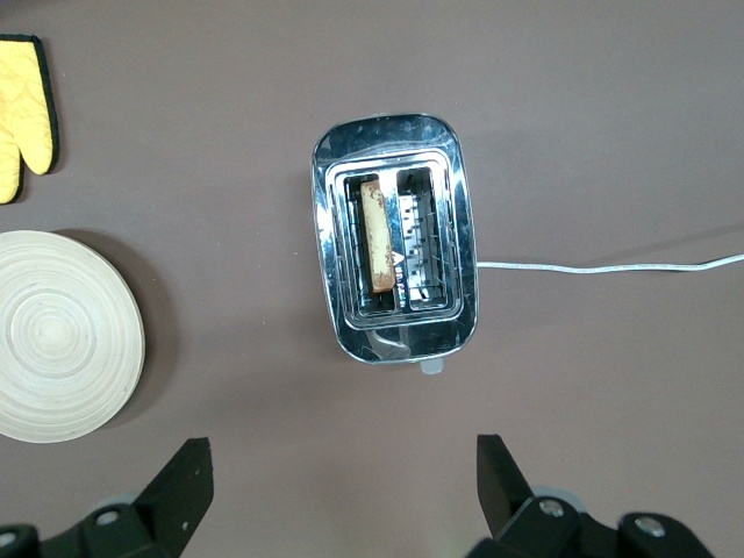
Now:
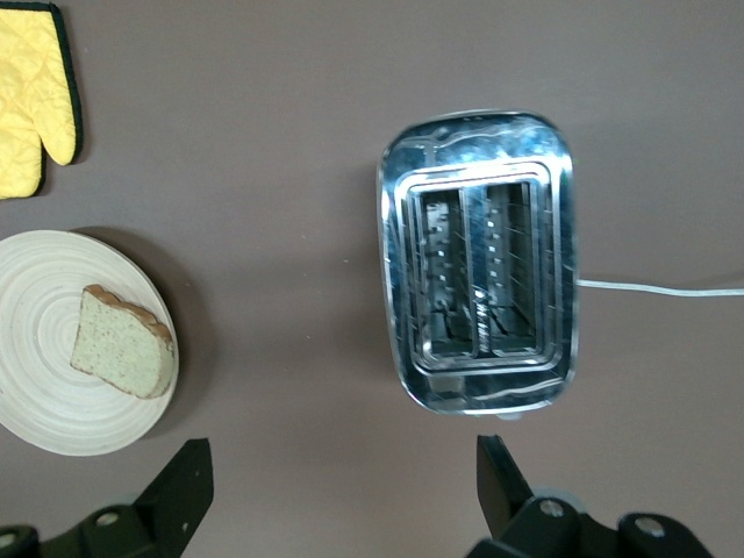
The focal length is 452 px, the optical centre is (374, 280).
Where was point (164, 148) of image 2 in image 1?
[133, 158]
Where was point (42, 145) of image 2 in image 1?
[21, 157]
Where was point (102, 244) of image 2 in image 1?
[76, 242]
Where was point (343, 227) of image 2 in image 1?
[292, 223]
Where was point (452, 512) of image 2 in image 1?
[399, 480]
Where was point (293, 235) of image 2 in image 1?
[249, 231]
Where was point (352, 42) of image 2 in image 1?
[296, 67]
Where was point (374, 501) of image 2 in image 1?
[328, 474]
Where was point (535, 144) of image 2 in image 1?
[432, 138]
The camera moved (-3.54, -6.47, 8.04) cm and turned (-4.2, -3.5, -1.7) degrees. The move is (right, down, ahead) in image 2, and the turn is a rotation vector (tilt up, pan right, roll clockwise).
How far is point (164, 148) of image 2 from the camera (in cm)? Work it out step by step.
Match in image 1: (133, 158)
Lens distortion: small
Corrected for the turn = (133, 158) rotated by (4.2, 3.5, 1.7) degrees = (166, 119)
Parallax in y = 119 - 148 = -29 px
Pixels from centre = 119 - 280 = -161 px
Depth = (focal length × move down - pixels from centre × move ahead) / parallax = (452 × (-6.47) - (-161) × 8.04) / (-29) = (-2924.44 - (-1294.44)) / (-29) = -1630 / (-29) = 56.2 cm
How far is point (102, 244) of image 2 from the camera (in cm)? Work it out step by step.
Match in image 1: (76, 242)
Lens distortion: small
Corrected for the turn = (76, 242) rotated by (4.2, 3.5, 1.7) degrees = (113, 202)
Parallax in y = 202 - 244 = -42 px
Pixels from centre = 202 - 280 = -78 px
Depth = (focal length × move down - pixels from centre × move ahead) / parallax = (452 × (-6.47) - (-78) × 8.04) / (-42) = (-2924.44 - (-627.12)) / (-42) = -2297.32 / (-42) = 54.7 cm
